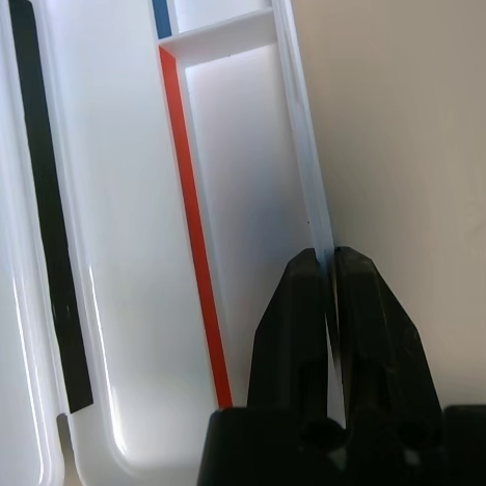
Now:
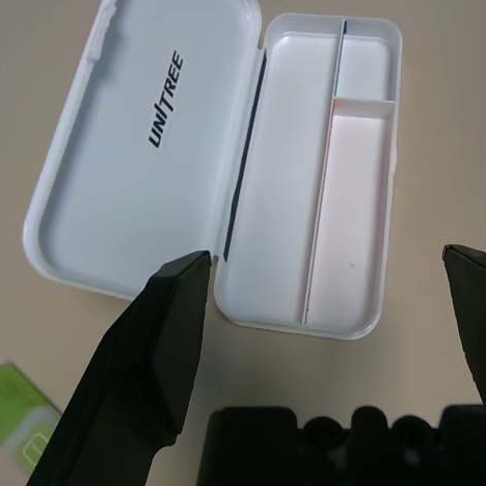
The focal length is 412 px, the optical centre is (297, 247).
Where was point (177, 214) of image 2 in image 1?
out of view
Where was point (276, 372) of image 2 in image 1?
out of view
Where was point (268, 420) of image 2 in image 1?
on the gripper
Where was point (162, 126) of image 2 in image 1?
out of view
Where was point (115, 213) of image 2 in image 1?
out of view
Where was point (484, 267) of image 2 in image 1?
on the gripper
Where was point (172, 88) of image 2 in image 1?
out of view
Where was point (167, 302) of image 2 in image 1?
on the gripper
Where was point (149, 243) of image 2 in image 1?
out of view
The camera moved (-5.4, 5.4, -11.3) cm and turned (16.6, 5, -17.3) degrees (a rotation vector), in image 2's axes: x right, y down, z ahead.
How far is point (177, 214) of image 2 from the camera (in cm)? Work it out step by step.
Match in image 1: out of view, so can't triangulate
Depth ≈ 20.2 cm
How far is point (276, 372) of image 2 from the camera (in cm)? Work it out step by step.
Match in image 1: out of view, so can't triangulate
Depth ≈ 20.6 cm
